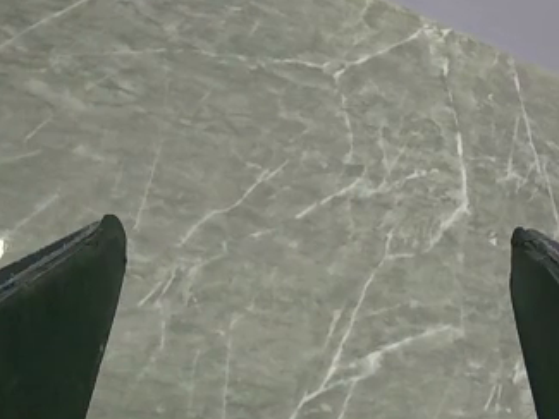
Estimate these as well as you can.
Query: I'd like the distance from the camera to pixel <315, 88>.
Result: about 650 millimetres
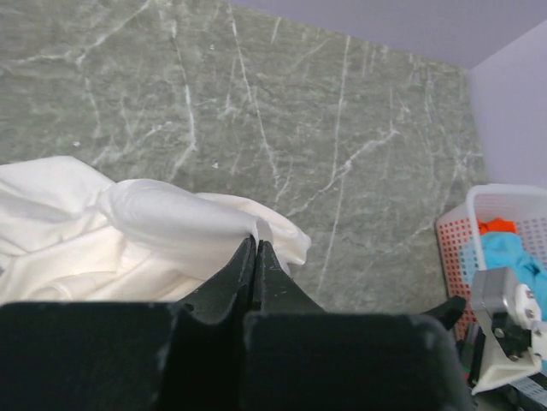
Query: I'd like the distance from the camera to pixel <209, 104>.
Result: about 499 millimetres
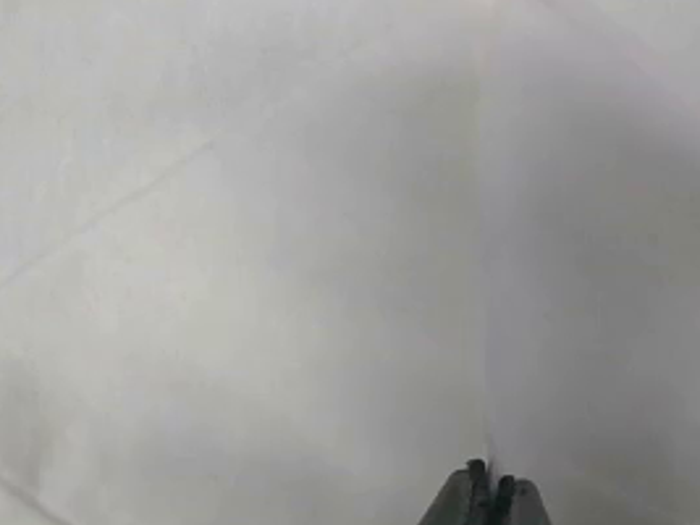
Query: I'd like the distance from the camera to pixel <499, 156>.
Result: about 157 millimetres
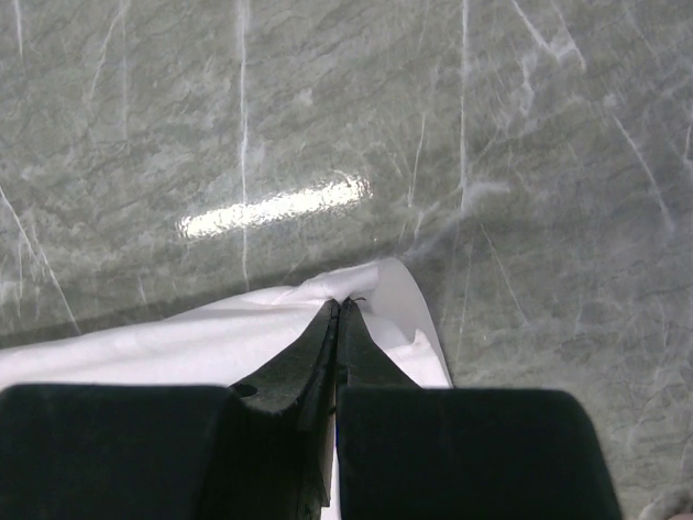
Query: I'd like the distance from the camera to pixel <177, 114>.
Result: about 242 millimetres
